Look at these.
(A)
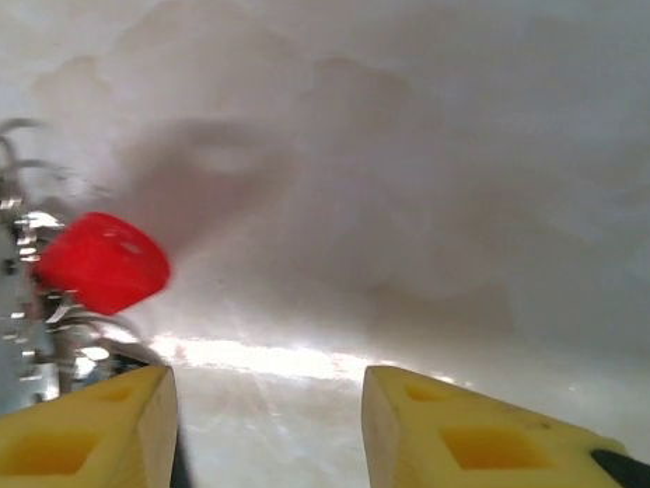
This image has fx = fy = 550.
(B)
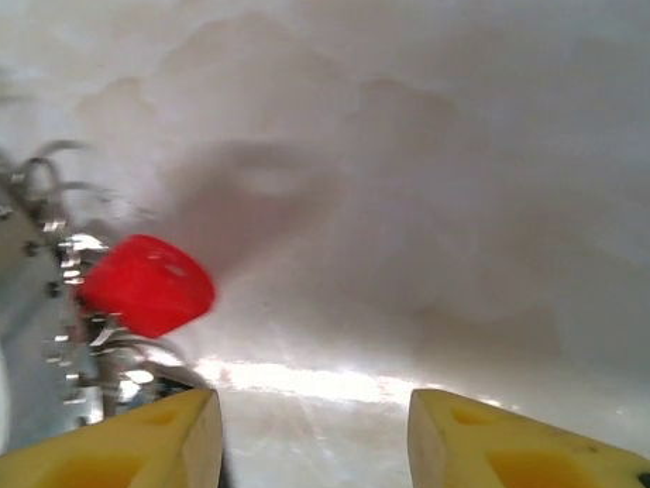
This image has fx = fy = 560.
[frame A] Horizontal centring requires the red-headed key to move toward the right.
